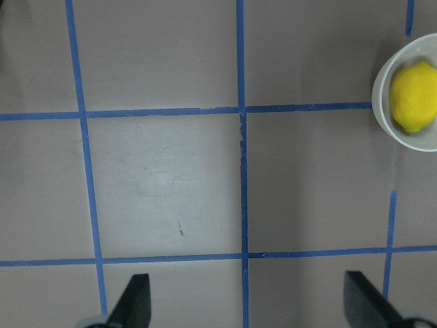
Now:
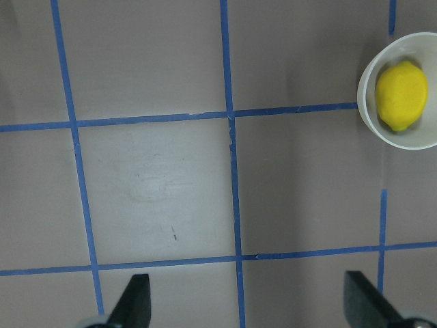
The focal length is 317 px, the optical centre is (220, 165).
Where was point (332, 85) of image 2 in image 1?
[346, 84]
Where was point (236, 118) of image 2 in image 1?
[248, 114]
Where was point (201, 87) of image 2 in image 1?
[214, 81]
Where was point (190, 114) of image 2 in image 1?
[202, 108]
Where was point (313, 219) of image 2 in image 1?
[321, 218]
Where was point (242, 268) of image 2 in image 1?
[247, 266]
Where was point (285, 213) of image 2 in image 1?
[293, 212]
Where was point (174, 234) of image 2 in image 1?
[180, 229]
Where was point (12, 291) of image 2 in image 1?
[14, 282]
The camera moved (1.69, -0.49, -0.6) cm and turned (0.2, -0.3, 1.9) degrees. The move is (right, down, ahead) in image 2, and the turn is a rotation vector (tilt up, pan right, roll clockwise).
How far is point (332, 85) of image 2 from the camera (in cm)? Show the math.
Same point in image 1: (346, 84)
Lens distortion: small
Without the rotation = (346, 84) rotated by (-0.2, 0.3, -1.9) degrees = (345, 81)
Shift in x = 345 − 332 = 13 px
Pixels from centre = 345 − 220 = 125 px
Depth = (focal length × move right − pixels from centre × move ahead) / shift = (317 × 1.69 − 125 × (-0.6)) / 13 = (535.73 − (-75)) / 13 = 610.73 / 13 = 47.0 cm
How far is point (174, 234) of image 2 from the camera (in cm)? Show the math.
Same point in image 1: (180, 229)
Lens distortion: small
Without the rotation = (180, 229) rotated by (-0.2, 0.3, -1.9) degrees = (184, 231)
Shift in x = 184 − 174 = 10 px
Pixels from centre = 184 − 220 = -36 px
Depth = (focal length × move right − pixels from centre × move ahead) / shift = (317 × 1.69 − (-36) × (-0.6)) / 10 = (535.73 − 21.6) / 10 = 514.13 / 10 = 51.4 cm
